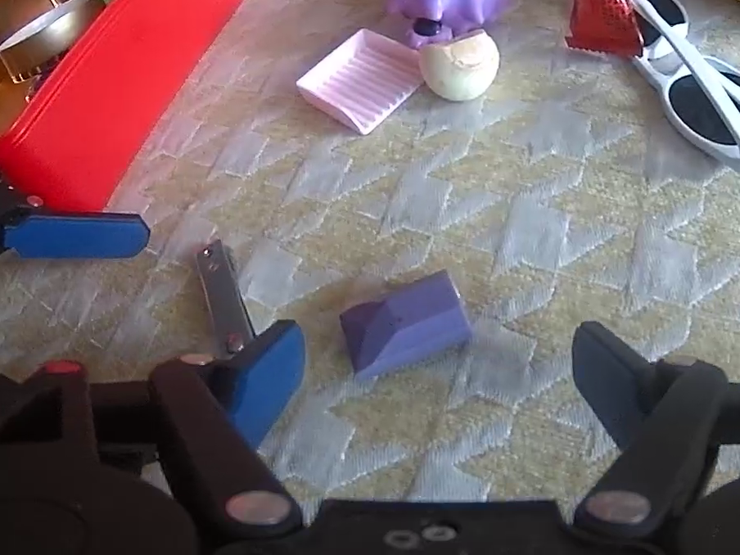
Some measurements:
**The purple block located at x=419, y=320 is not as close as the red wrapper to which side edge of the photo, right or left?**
right

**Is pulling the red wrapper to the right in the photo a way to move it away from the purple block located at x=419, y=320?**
yes

